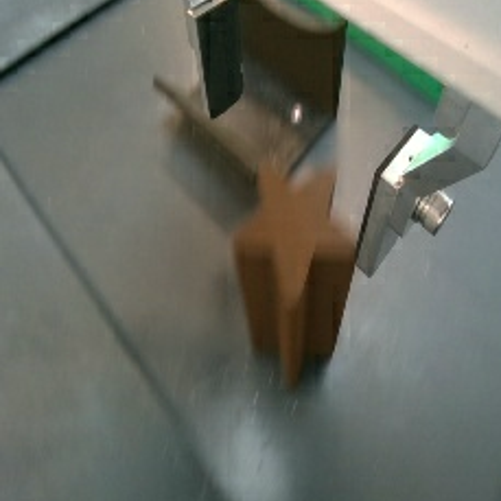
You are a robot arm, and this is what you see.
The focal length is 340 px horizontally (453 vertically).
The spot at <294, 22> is 5.5 cm above the tabletop.
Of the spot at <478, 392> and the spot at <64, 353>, the spot at <478, 392> is lower.
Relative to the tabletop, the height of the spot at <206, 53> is 14.1 cm.
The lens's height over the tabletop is 22.1 cm.
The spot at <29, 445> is 5.7 cm above the tabletop.
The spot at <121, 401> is 2.6 cm above the tabletop.
